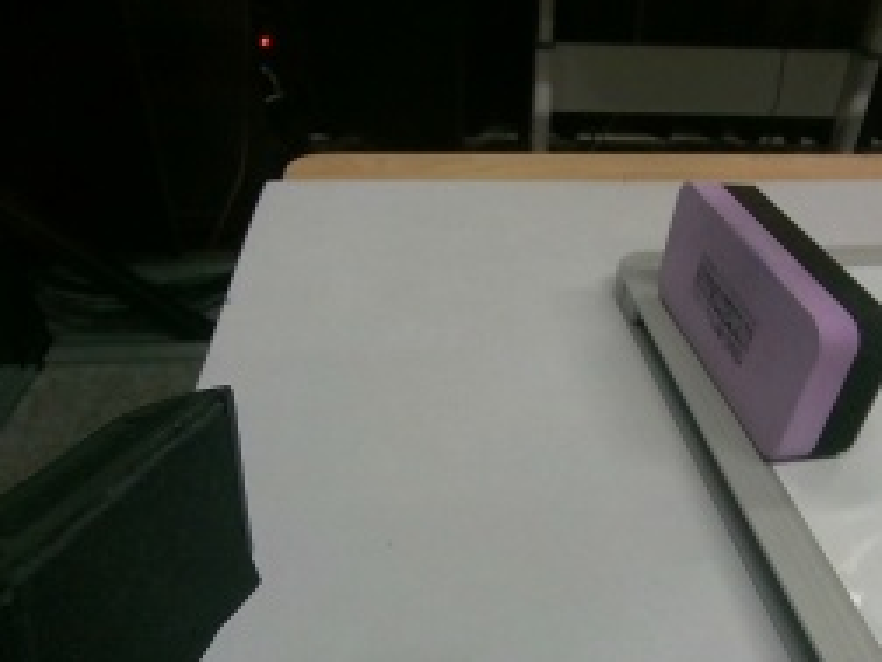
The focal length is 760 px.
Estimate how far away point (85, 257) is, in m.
1.230
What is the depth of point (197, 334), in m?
1.347
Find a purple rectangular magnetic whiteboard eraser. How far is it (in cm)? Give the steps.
Location: (785, 327)
Endpoints: (710, 373), (829, 254)
Apparent span = √((829 − 710)² + (373 − 254)²) = 168 px
Physical span ≈ 5.5 cm
Depth = focal length × physical span / apparent span = 760 × 5.5 / 168 = 24.9 cm
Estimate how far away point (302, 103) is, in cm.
180.1
